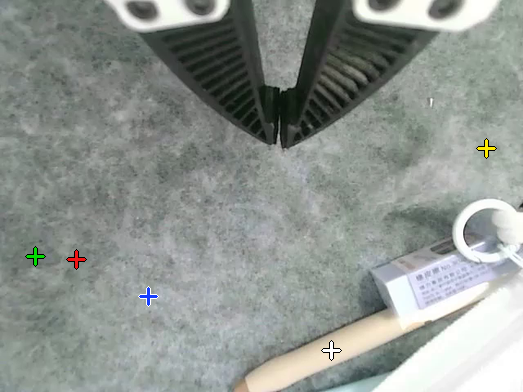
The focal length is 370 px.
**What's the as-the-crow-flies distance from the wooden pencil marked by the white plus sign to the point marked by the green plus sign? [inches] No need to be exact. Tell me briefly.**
Best guess: 5 inches.

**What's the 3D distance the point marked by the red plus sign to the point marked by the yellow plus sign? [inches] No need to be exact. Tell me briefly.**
Looks like 6 inches.

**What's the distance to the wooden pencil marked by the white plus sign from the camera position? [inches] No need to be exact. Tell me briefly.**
Close to 6 inches.

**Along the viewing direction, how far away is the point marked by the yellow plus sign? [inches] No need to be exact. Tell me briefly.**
The camera is 6 inches from the point marked by the yellow plus sign.

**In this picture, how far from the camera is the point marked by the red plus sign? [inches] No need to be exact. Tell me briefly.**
Around 5 inches.

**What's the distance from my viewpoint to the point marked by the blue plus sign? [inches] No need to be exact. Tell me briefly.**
Looks like 5 inches.

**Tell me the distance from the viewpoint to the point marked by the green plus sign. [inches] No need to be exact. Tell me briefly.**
5 inches or so.

